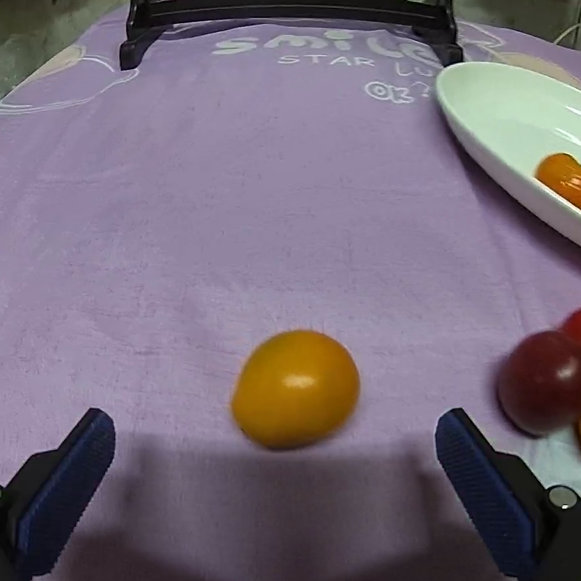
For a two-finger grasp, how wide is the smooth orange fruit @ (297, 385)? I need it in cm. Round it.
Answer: 4 cm
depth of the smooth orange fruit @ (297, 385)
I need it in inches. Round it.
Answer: 5 in
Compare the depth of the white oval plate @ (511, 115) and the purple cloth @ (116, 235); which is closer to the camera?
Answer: the purple cloth
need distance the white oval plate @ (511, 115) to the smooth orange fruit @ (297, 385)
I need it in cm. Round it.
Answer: 30 cm
